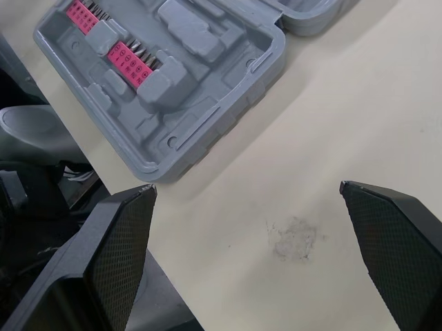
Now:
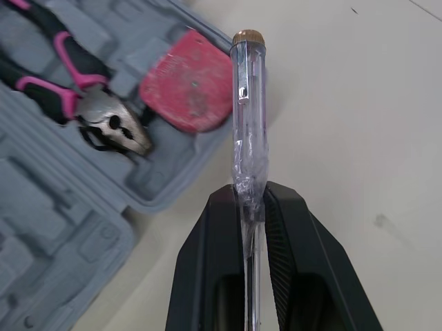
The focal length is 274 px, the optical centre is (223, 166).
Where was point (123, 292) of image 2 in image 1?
[267, 117]
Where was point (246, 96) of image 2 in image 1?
out of view
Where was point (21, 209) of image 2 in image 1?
[178, 38]
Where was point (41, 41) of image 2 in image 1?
out of view
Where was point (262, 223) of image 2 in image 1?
out of view
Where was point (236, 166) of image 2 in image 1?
out of view
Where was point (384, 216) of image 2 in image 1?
out of view
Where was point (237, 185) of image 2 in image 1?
out of view
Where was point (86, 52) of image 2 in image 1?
out of view
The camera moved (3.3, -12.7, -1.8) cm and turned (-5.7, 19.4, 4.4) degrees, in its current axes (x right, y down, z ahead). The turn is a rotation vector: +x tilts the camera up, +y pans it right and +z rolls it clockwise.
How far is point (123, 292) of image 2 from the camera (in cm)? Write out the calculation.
Match in image 1: (267, 117)
Lens distortion: small
Corrected for the turn = (267, 117) rotated by (5.7, -19.4, -4.4) degrees = (168, 88)
Parallax in y = 88 - 292 = -204 px
Pixels from centre = 88 - 166 = -78 px
Depth = (focal length * move down - pixels from centre * move ahead) / parallax = (274 * (-12.7) - (-78) * (-1.8)) / (-204) = (-3479.8 - 140.4) / (-204) = -3620.2 / (-204) = 17.7 cm
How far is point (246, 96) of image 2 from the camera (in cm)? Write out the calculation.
Match in image 1: out of view, so can't triangulate
Depth ~ 9.8 cm
